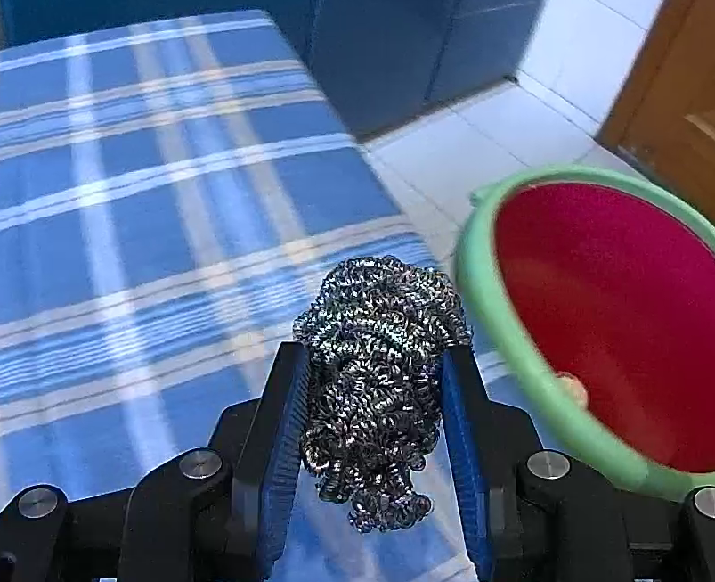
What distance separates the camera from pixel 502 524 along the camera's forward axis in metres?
0.071

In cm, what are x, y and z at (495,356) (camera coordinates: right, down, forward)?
(5.9, 2.9, 23.2)

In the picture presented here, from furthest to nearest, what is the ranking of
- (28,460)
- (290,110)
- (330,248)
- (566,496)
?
(290,110)
(330,248)
(28,460)
(566,496)

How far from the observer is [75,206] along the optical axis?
240mm

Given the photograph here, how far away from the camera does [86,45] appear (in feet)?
1.056

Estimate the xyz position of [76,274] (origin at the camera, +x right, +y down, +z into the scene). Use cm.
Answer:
(-12.4, -0.4, 22.0)

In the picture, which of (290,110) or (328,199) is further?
(290,110)

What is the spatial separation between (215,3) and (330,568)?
0.678 m

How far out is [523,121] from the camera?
1318 mm

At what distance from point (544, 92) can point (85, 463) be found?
1.473 metres

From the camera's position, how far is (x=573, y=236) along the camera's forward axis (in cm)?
40.0

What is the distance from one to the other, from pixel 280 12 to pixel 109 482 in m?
0.718

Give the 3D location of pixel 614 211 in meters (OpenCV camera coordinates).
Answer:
(0.195, -0.056, 0.382)

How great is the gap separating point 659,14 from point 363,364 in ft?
4.258

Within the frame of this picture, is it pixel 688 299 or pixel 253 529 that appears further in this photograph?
pixel 688 299

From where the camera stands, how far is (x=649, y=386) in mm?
427

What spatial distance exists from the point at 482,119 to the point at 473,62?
14.9 centimetres

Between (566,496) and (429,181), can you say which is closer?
(566,496)

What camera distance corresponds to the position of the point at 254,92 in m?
0.316

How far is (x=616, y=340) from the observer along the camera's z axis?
0.446 m

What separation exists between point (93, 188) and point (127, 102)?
2.88 inches

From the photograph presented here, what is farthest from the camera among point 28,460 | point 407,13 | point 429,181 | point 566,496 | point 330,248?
point 429,181

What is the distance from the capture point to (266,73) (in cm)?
33.0
